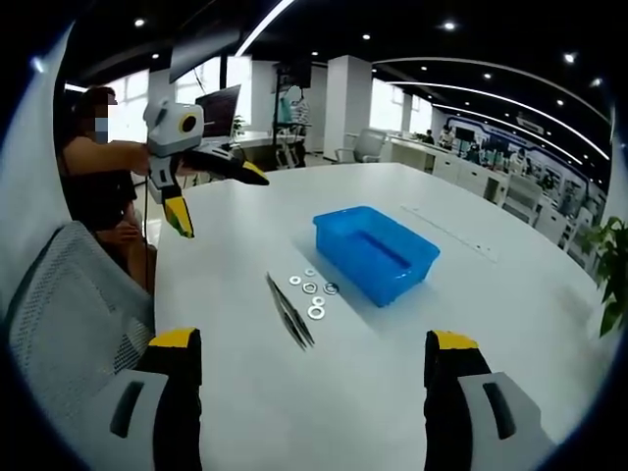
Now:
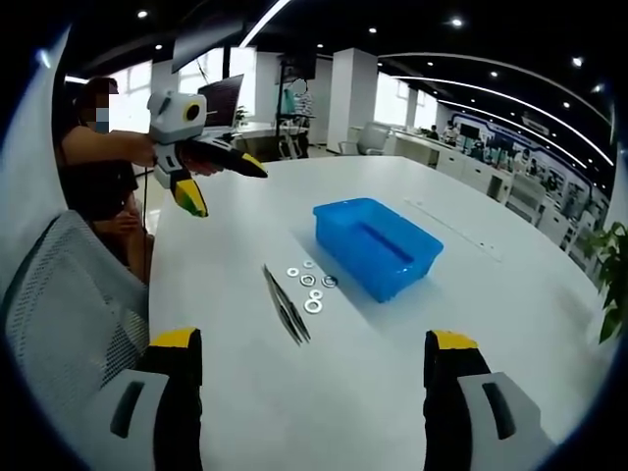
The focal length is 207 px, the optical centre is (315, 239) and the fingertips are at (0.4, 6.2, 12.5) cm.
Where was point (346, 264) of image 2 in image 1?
[347, 271]
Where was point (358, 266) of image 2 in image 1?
[358, 273]
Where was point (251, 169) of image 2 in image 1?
[253, 177]
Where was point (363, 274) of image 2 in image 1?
[363, 280]
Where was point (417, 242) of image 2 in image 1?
[414, 248]
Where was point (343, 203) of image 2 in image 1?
[342, 212]
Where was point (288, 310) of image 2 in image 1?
[292, 317]
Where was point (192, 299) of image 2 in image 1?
[197, 309]
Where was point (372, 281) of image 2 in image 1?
[371, 286]
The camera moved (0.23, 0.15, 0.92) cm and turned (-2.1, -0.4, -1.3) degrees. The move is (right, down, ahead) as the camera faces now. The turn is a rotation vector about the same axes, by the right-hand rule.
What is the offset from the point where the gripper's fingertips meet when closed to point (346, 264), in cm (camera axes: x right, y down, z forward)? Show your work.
Match in image 1: (347, 271)
Lens distortion: small
Corrected for the turn = (347, 271) rotated by (2.1, 0.4, 1.3) degrees = (348, 264)
Shift in x = 348 - 346 = 2 px, too small to triangulate
Depth ≈ 27.3 cm
Right of the camera = (x - centre x) · depth / focal length = (346 - 315) · 27.3 / 207 = 4.1 cm
Down from the camera = (y - centre y) · depth / focal length = (264 - 239) · 27.3 / 207 = 3.3 cm
Offset = (right, down, depth) - fingertips = (4.1, 3.3, 27.3) - (0.4, 6.2, 12.5) = (3.7, -2.9, 14.8) cm
Is that point where the fingertips would close? no
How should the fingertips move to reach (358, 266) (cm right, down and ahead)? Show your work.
Match in image 1: (358, 273)
Lens distortion: small
Corrected for the turn = (358, 273) rotated by (2.1, 0.4, 1.3) degrees = (359, 266)
Shift in x = 359 - 358 = 1 px, too small to triangulate
Depth ≈ 25.0 cm
Right of the camera ≈ 5.4 cm
Down from the camera ≈ 3.3 cm
Offset = (right, down, depth) - fingertips = (5.4, 3.3, 25.0) - (0.4, 6.2, 12.5) = (5.0, -2.9, 12.5) cm
Is that point where the fingertips would close? no
